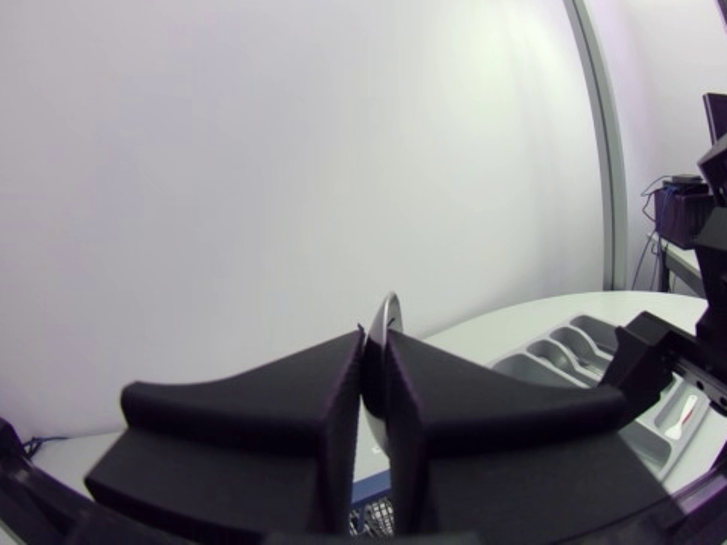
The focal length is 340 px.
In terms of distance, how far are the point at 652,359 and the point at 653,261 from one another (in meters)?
1.541

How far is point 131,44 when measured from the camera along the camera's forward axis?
1.487 ft

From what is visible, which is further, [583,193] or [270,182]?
[583,193]

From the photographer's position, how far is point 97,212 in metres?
0.503

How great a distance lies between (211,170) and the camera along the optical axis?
0.580 meters

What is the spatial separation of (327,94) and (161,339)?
603mm

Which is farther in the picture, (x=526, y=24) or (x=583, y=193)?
(x=583, y=193)

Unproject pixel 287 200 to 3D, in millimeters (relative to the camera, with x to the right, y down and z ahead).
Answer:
(-150, -139, 647)

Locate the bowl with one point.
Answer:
(386,312)

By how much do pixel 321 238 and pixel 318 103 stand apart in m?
0.277

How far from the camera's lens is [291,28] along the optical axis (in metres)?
0.572

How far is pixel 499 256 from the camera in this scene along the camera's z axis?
34.66 inches

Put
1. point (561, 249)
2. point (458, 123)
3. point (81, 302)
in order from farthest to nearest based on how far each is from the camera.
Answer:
point (561, 249), point (458, 123), point (81, 302)

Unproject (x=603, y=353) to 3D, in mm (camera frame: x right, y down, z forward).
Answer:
(440, 159, 510)

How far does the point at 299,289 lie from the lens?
689 mm

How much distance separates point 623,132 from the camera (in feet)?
3.554

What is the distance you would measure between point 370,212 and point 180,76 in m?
0.489

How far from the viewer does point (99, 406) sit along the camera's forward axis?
1.806 feet
